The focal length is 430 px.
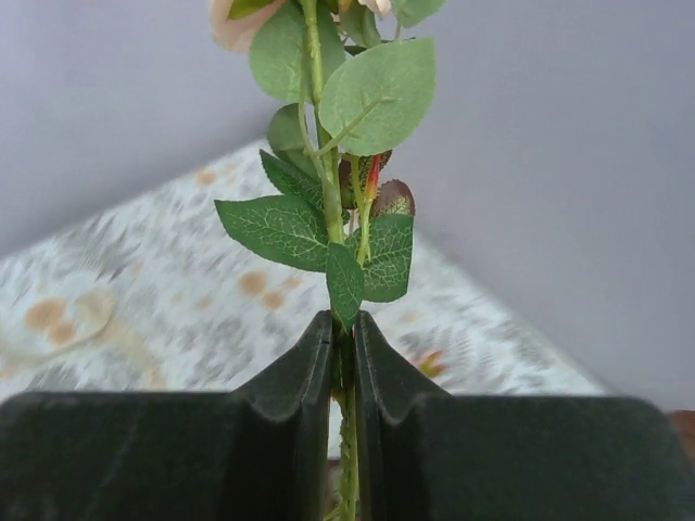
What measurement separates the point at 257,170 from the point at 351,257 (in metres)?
0.63

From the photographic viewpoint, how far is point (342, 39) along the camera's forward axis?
0.463ft

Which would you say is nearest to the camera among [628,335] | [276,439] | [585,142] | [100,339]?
[276,439]

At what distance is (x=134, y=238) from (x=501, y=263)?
20.69 inches

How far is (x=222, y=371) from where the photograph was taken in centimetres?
51.6

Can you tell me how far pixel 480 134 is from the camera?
0.50m

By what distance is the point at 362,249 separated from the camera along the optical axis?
145 millimetres

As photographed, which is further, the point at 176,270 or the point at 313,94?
the point at 176,270

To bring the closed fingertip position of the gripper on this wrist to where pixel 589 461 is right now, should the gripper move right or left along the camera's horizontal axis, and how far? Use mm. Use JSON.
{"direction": "right", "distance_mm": 19}

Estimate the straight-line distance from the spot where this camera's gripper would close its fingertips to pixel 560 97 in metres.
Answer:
0.38

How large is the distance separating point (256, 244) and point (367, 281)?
4.2cm

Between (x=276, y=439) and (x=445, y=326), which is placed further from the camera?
(x=445, y=326)

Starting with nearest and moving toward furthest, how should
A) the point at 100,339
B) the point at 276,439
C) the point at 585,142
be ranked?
1. the point at 276,439
2. the point at 585,142
3. the point at 100,339

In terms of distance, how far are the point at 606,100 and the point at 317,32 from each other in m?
0.36

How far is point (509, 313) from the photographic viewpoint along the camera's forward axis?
593mm

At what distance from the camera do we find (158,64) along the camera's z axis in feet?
1.98

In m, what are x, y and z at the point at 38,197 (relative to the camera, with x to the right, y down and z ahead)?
(-0.445, -0.099, 0.607)

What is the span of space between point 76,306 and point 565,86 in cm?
62.1

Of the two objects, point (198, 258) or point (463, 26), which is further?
point (198, 258)

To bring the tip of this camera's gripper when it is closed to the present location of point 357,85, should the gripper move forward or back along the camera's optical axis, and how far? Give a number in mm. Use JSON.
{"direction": "back", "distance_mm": 23}

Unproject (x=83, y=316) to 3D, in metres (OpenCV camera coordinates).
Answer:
(-0.341, 0.066, 0.544)

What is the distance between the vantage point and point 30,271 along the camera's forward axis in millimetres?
578

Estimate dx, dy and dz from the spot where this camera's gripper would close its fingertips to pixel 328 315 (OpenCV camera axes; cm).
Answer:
(-0.5, -0.3, -1.2)

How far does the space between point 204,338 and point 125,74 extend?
378 mm

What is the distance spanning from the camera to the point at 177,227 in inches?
25.17

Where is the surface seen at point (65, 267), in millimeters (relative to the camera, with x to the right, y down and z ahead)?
(-392, 3, 586)

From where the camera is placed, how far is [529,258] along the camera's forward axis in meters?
0.54
